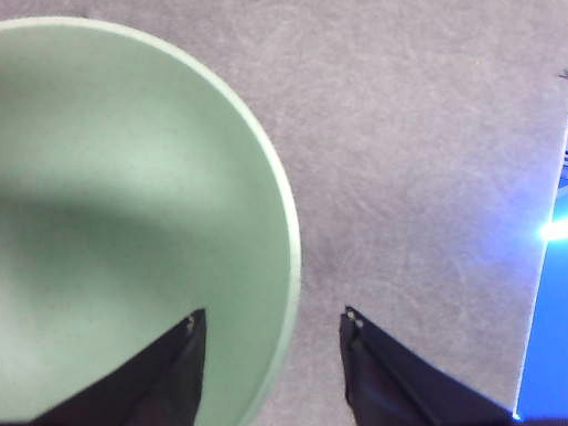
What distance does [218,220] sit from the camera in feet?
0.664

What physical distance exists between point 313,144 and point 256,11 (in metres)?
0.077

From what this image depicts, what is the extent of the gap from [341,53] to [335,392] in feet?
0.573

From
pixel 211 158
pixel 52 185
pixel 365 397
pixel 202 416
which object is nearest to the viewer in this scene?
pixel 365 397

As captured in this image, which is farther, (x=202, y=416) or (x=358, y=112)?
(x=358, y=112)

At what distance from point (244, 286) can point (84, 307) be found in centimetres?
8.2

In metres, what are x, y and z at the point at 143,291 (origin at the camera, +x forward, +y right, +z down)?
(0.225, -0.064, 0.036)

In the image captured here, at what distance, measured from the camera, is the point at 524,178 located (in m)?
0.261

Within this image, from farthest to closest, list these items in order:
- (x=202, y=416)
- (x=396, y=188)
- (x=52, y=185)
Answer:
(x=396, y=188) → (x=52, y=185) → (x=202, y=416)

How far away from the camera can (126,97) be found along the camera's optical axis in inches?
7.21

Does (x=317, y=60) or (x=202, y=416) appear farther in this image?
(x=317, y=60)

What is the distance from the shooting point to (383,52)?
267 mm

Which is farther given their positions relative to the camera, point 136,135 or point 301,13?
point 301,13

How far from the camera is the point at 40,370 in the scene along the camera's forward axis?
208mm

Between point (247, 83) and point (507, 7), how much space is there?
0.143 m

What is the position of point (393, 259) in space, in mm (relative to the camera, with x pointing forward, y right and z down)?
(257, 56, 24)

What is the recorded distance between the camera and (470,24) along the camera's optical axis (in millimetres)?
269

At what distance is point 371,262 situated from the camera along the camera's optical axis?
0.257 metres

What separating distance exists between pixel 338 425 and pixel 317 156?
0.136m

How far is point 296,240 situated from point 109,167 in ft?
0.330

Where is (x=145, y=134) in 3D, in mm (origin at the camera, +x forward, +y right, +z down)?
(198, -55, -31)

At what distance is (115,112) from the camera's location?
0.624 ft

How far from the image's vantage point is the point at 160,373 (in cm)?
9.4
